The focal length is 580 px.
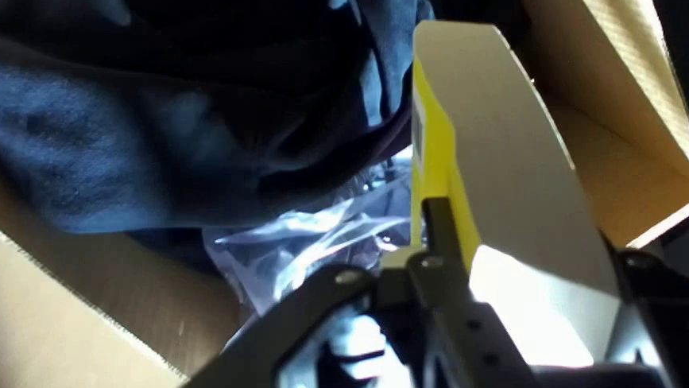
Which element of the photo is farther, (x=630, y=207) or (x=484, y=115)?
(x=630, y=207)

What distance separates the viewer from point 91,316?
1.138ft

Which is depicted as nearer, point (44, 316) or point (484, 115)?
point (484, 115)

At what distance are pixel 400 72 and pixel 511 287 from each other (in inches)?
8.12

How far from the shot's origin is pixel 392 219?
0.358 meters

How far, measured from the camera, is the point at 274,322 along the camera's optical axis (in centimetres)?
10.8

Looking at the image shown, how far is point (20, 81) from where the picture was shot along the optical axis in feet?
0.902

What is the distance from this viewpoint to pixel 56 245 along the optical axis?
31.2 cm

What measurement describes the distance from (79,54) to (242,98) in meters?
0.077

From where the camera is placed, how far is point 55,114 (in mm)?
279

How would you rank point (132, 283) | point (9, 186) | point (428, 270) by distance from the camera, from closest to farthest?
point (428, 270), point (9, 186), point (132, 283)

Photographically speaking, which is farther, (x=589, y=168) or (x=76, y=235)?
(x=589, y=168)

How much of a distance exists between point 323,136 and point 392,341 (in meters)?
0.197

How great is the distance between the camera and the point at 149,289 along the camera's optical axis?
361mm

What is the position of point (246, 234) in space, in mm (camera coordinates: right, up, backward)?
(-62, -26, -382)

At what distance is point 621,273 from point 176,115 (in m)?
0.226

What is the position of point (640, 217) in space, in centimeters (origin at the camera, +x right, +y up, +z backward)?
(18.9, -1.5, -35.8)

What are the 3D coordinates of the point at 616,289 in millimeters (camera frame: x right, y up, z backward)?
(58, -20, -120)

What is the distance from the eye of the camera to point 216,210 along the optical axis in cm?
31.0

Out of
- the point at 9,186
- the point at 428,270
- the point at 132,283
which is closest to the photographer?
the point at 428,270

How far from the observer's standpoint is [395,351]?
121mm

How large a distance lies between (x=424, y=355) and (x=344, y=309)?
0.019m
